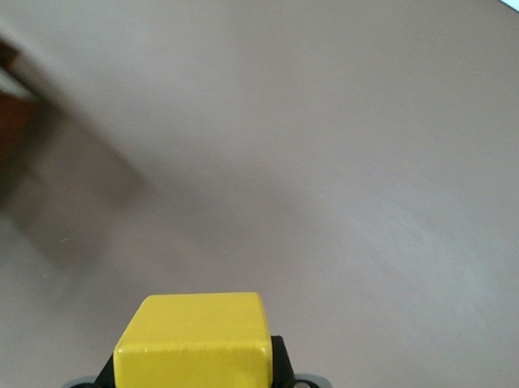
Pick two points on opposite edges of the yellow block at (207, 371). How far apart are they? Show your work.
Real span ≈ 4.9 cm
Edges: (115, 371), (271, 371)
Span in the image = 271 - 115 = 156 px
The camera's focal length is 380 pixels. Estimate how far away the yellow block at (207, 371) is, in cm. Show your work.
Depth = focal length × real span / span in the image = 380 × 4.9 / 156 = 11.9 cm
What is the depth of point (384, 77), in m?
0.41
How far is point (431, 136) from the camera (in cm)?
40.2
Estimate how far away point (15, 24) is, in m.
0.50
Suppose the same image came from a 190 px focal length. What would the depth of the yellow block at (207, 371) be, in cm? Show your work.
Depth = focal length × real span / span in the image = 190 × 4.9 / 156 = 6.0 cm
